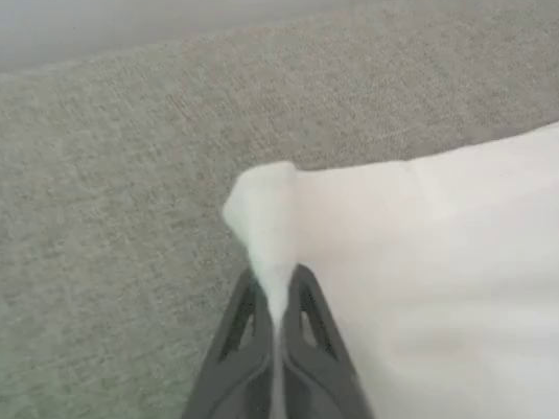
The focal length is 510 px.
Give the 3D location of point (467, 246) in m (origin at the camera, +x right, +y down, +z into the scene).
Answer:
(0.051, 0.010, 0.138)

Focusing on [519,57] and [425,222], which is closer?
[425,222]

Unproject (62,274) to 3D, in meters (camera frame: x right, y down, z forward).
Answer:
(-0.048, 0.015, 0.116)

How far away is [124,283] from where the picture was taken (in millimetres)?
117

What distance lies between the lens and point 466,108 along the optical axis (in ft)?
0.537

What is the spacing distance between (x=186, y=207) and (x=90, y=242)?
0.024 meters

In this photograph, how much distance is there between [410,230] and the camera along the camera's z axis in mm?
138

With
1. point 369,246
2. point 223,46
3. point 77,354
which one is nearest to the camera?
point 77,354

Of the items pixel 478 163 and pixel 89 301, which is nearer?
pixel 89 301

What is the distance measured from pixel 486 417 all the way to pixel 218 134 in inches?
3.82

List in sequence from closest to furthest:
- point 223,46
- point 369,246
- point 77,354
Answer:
point 77,354 → point 369,246 → point 223,46

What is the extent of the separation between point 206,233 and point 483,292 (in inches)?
2.84

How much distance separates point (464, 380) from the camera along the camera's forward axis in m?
0.118

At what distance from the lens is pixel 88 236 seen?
0.121 metres

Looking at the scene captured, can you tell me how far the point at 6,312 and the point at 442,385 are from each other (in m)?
0.097

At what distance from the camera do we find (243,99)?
152mm

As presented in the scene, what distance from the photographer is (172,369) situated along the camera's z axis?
10.9 cm

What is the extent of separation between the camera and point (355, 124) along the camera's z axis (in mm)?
152

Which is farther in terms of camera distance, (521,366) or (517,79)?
(517,79)

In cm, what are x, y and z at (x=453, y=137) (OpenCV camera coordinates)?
(5.4, -2.2, 15.7)

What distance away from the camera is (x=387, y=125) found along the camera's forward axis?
0.154 meters

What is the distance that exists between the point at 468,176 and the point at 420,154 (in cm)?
1.6

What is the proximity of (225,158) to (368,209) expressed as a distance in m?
0.041
